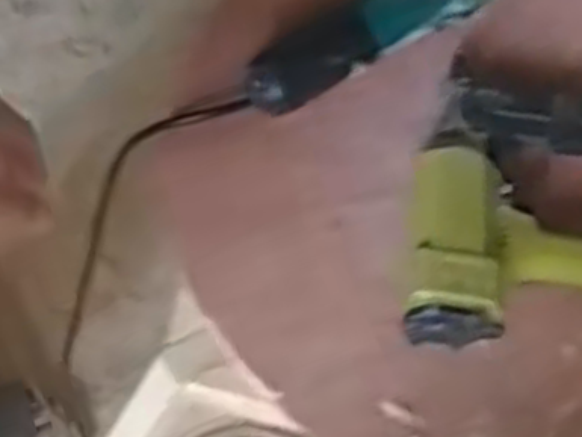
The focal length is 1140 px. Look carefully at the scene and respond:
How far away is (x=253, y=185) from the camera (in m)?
0.972

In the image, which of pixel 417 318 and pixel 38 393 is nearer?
pixel 417 318

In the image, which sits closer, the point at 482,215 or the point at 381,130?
the point at 482,215

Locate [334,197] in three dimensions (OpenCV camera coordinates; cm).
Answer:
(3.7, -1.8, 95.6)

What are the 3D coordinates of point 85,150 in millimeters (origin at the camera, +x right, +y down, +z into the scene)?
(-236, -78, 1295)

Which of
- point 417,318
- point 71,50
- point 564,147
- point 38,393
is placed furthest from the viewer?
point 71,50

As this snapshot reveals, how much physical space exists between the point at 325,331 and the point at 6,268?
47.9cm

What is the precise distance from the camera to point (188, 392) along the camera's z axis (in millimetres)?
927

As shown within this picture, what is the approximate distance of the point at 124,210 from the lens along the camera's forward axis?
138.9cm

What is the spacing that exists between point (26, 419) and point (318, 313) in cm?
44.3

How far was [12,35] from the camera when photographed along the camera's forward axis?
4.622 feet

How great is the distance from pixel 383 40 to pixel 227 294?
248mm

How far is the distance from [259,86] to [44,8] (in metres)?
0.614

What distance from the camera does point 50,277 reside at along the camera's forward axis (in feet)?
4.072

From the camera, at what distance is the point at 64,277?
4.063 feet

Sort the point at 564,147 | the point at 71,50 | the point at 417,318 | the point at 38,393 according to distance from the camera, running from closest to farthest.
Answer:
the point at 417,318
the point at 564,147
the point at 38,393
the point at 71,50

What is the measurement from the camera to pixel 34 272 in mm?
1247

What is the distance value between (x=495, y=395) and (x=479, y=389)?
1.3 cm

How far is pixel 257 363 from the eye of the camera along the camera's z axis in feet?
3.025

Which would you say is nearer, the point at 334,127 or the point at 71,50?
the point at 334,127

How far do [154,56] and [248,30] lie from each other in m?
0.351

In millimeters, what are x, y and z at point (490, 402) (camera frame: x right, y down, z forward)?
(157, 145, 909)

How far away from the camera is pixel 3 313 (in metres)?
1.241
